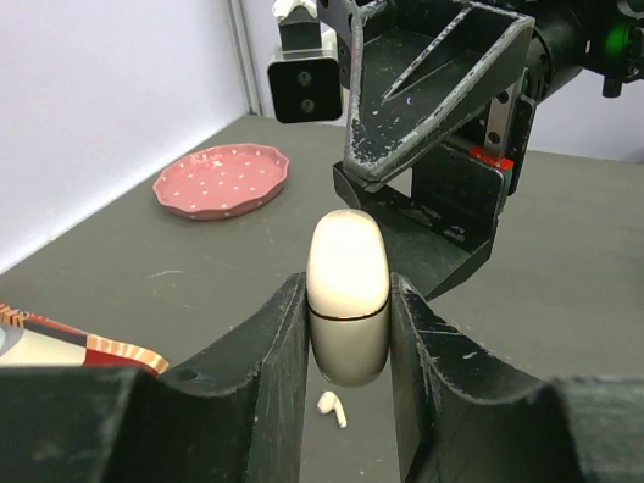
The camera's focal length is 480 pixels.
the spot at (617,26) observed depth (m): 0.234
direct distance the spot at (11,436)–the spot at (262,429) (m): 0.038
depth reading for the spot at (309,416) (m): 0.395
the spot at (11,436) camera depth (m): 0.034
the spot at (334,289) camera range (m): 0.119
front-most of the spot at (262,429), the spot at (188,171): spot at (262,429)
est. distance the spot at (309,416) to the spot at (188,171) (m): 0.478
